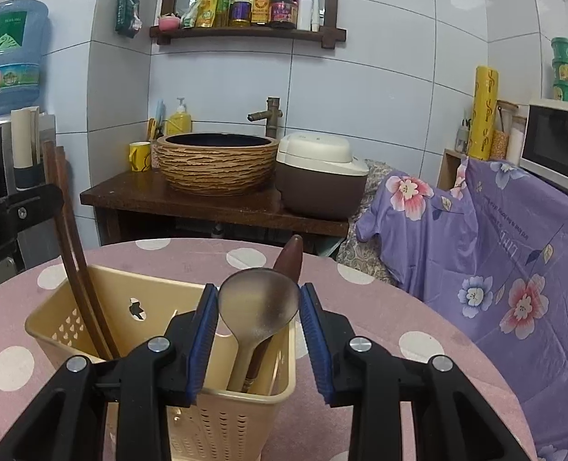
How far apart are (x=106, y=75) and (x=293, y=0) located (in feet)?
2.306

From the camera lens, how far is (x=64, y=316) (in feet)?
0.422

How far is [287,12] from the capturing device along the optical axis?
0.755 metres

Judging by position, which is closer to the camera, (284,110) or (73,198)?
(73,198)

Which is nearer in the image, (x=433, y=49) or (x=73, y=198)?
(x=73, y=198)

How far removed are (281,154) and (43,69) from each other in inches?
34.87

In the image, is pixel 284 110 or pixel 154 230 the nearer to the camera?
pixel 154 230

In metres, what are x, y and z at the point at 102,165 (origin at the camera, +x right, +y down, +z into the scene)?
(-0.610, -0.219, 0.790)

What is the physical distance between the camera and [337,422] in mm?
224

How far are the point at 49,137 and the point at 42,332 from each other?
0.911m

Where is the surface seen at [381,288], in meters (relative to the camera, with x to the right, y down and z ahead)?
(0.162, 0.096, 0.440)

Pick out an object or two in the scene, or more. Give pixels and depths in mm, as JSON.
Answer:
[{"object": "woven basin", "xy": [218, 163], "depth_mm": 685}, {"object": "dark wooden stand", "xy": [214, 204], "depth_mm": 709}]

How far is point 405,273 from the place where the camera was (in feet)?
2.113

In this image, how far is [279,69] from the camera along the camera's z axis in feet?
3.120

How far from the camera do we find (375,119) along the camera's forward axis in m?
1.017

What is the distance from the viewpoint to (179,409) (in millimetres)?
110

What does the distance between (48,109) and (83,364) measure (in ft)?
3.379

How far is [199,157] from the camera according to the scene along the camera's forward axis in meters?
0.673
